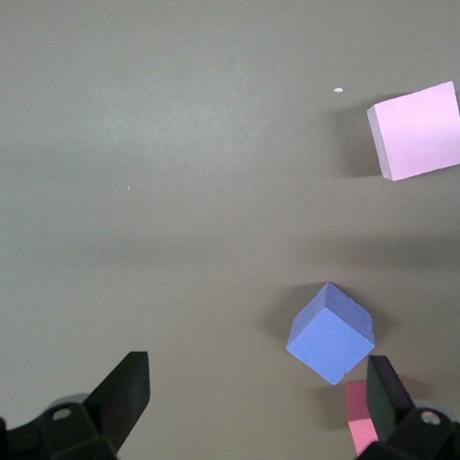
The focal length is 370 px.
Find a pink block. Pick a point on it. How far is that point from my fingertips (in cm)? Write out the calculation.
Where the fingertips would meet: at (258, 374), depth ~ 16.4 cm
Pink block: at (418, 134), depth ~ 28.6 cm
Ahead = object depth - fingertip depth = 28.6 - 16.4 = 12.2 cm
Right of the fingertips ~ 11.6 cm
Down from the fingertips ~ -13.9 cm
Straight-line distance = sqrt(ahead**2 + right**2 + down**2) = sqrt(12.2**2 + 11.6**2 + (-13.9)**2) = 21.8 cm
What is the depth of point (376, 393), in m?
0.136
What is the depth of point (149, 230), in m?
0.400
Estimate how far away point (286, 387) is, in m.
0.428
